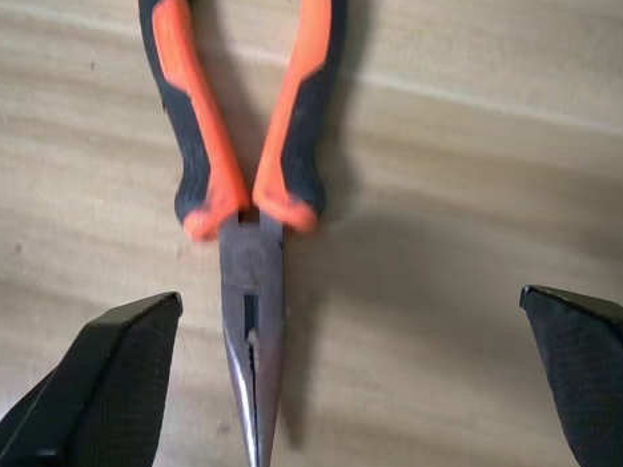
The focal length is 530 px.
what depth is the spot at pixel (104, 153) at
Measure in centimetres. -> About 15.2 centimetres from the camera.
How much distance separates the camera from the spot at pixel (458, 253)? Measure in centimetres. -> Somewhere near 14.8 centimetres.
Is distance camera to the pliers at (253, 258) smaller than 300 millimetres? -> Yes
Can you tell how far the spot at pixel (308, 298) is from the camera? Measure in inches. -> Its depth is about 5.7 inches.
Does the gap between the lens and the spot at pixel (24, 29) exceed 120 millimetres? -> Yes
